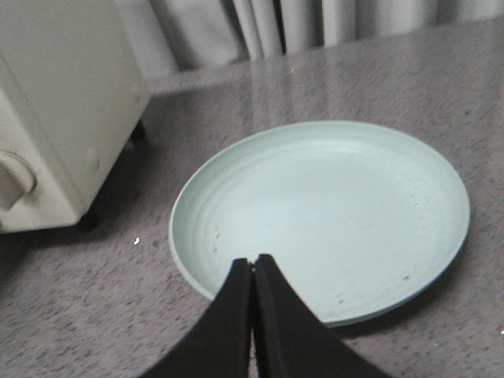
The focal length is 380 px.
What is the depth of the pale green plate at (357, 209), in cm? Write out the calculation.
Physical size ≈ 19.9 cm
Edge pixels: (183, 188), (458, 248)
Apparent size = √((458 − 183)² + (248 − 188)²) = 281 px
Distance from the camera = focal length × physical size ÷ apparent size = 380 × 19.9 ÷ 281 = 26.9 cm
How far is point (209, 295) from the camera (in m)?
0.223
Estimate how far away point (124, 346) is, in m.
0.238
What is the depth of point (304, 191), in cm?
31.9
